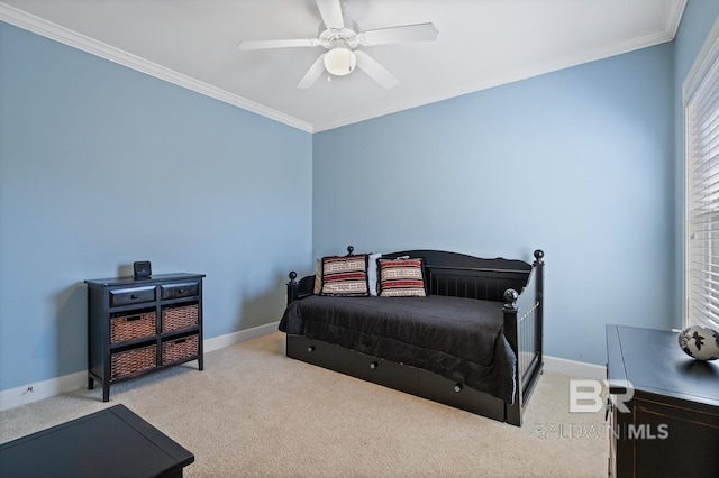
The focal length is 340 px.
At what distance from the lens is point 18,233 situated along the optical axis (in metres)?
2.27

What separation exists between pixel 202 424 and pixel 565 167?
3.20 metres

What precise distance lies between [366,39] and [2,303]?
2873 mm

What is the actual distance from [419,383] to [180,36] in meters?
3.03

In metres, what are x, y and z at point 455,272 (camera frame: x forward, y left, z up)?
(3.23, -0.91, -0.31)

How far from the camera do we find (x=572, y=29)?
237 centimetres

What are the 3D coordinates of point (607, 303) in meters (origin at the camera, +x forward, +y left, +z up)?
(2.59, -1.89, -0.49)

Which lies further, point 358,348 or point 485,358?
point 358,348

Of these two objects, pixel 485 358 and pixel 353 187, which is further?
pixel 353 187

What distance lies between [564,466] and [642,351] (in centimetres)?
80

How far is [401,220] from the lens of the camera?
371 centimetres

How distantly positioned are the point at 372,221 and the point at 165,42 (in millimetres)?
2481

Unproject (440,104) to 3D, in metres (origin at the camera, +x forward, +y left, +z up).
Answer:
(3.41, -0.82, 1.35)

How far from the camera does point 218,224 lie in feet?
11.3

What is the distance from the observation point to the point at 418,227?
11.7ft

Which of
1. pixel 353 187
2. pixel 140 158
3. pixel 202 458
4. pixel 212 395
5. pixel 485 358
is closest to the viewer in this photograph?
pixel 202 458

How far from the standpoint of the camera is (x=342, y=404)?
89.5 inches

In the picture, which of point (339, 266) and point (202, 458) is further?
point (339, 266)

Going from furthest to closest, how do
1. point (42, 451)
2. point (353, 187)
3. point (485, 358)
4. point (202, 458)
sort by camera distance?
point (353, 187) > point (485, 358) > point (202, 458) > point (42, 451)

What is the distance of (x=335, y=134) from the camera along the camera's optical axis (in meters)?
4.27

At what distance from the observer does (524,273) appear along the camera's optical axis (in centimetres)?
286

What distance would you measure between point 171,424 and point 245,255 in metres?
1.91

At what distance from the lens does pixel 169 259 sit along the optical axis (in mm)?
3047
